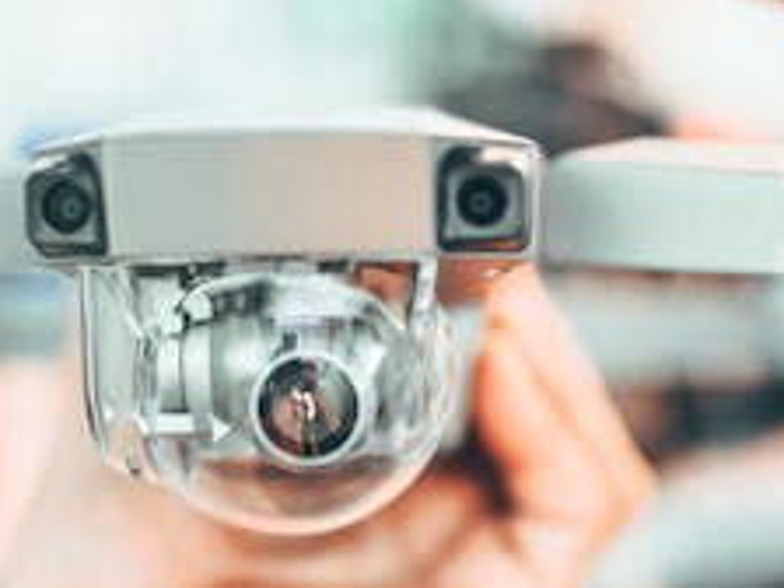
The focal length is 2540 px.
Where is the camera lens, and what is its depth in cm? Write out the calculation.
Position in the image: (309, 407)
Edge pixels: (267, 372), (348, 442)
Apparent size = √((348 - 267)² + (442 - 372)²) = 107 px
Actual size ≈ 1.4 cm
Distance = focal length · actual size / apparent size = 2540 · 1.4 / 107 = 33.2 cm
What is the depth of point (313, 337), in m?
0.332
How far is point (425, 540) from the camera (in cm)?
43.1
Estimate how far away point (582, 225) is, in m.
0.341
